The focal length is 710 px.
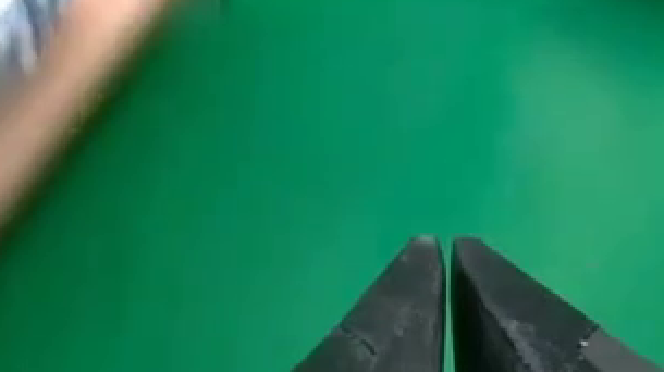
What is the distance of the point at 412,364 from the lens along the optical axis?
6.7cm

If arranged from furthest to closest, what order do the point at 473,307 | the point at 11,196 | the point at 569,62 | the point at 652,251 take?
the point at 569,62 → the point at 652,251 → the point at 11,196 → the point at 473,307

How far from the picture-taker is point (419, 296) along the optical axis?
0.083 metres

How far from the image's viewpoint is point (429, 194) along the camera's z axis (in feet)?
1.164

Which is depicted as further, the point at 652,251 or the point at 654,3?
the point at 654,3

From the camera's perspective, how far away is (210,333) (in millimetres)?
315

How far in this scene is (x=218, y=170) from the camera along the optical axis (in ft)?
1.168

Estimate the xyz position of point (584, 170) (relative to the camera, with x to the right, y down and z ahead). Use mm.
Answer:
(134, -8, 366)

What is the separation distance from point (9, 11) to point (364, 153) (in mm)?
176

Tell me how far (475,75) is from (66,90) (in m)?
0.214

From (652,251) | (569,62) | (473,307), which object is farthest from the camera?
(569,62)

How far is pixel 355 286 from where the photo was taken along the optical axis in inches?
12.96

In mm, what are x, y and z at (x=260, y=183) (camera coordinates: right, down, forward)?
(-35, -1, 353)

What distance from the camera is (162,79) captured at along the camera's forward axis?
38.2 cm

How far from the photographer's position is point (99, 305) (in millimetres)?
320

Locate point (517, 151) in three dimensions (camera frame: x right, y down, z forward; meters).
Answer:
(0.099, -0.019, 0.371)

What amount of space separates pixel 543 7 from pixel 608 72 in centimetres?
6.0

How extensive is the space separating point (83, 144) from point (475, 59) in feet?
0.712

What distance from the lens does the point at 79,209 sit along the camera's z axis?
1.123 feet

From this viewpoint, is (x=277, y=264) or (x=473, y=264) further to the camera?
(x=277, y=264)

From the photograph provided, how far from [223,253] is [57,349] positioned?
0.259 ft

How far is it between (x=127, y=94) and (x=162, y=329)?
13.0cm

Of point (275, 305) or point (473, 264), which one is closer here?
point (473, 264)
